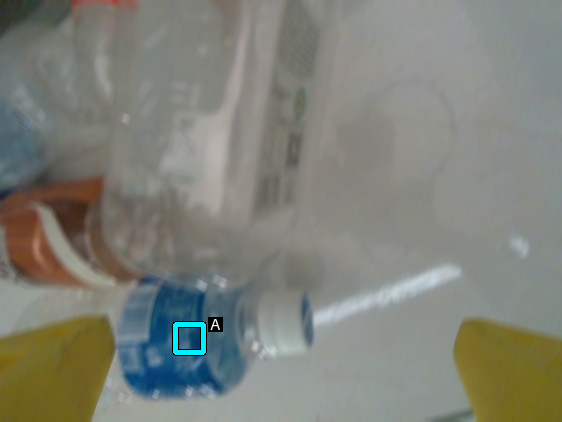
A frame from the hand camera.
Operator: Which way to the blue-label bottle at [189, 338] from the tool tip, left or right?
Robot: The blue-label bottle at [189, 338]? left.
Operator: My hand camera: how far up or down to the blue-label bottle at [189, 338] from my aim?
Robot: Around 0.048 m down, I think.
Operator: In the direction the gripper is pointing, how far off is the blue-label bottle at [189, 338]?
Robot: Still 0.042 m.
